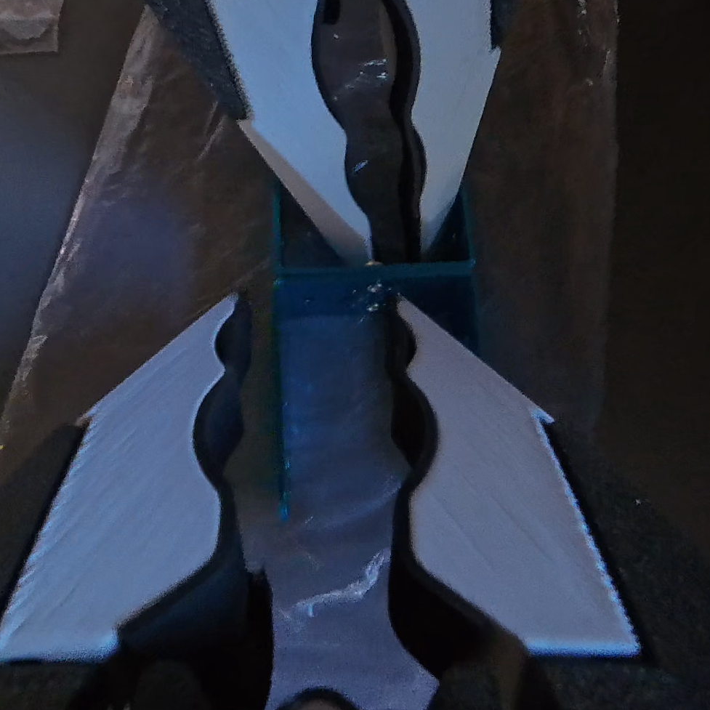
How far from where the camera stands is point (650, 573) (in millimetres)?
72

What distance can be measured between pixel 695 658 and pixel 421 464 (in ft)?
0.140

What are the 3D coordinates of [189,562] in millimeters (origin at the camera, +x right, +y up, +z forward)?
(-20, -25, 70)

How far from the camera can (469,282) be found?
166 millimetres

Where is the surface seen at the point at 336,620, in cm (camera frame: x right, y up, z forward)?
(-0.5, -7.2, 15.7)

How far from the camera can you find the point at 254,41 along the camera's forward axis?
0.431 feet

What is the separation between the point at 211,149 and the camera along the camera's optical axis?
199 millimetres

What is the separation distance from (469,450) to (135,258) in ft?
0.455

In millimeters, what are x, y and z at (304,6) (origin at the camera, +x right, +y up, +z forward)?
(-12, 77, 130)

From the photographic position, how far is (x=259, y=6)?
12.8 cm

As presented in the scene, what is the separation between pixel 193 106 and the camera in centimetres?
20.4

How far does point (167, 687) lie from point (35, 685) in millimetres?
14

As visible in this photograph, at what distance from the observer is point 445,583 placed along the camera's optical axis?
0.070m

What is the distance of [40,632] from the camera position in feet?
0.203

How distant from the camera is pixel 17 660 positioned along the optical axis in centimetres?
5.9
